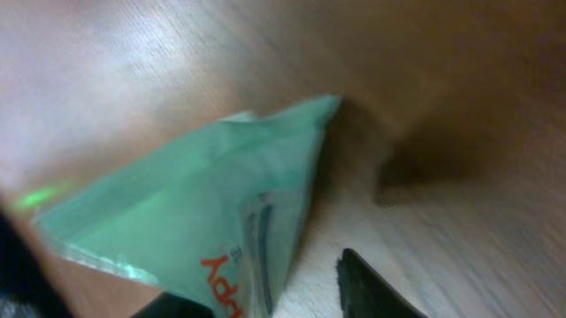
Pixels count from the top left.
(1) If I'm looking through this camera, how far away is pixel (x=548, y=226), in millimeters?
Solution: 85
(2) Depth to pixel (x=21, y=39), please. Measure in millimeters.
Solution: 182
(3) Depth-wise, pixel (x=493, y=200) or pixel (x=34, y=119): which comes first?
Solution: pixel (x=493, y=200)
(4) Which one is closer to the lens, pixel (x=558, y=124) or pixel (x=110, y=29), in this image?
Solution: pixel (x=558, y=124)
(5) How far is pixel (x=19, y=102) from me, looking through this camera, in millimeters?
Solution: 207
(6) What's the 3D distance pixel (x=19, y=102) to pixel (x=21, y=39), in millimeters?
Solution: 50
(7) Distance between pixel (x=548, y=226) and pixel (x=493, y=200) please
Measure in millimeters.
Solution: 16
